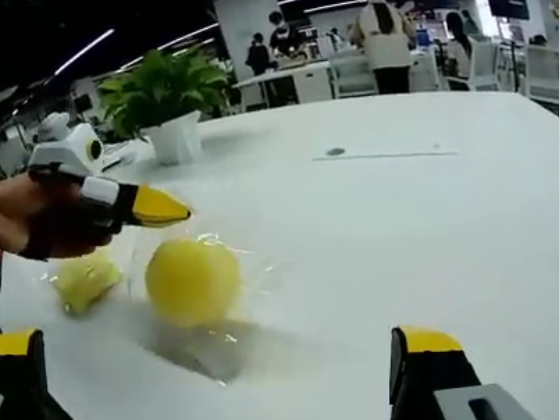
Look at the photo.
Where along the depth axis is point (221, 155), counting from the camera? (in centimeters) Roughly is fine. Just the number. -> 76
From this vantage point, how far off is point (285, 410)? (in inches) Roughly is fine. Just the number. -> 7
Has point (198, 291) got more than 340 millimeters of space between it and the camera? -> no
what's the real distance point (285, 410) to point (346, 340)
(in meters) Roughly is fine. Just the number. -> 0.08
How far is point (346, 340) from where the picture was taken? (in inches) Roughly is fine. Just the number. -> 9
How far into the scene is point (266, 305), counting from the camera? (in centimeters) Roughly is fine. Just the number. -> 28
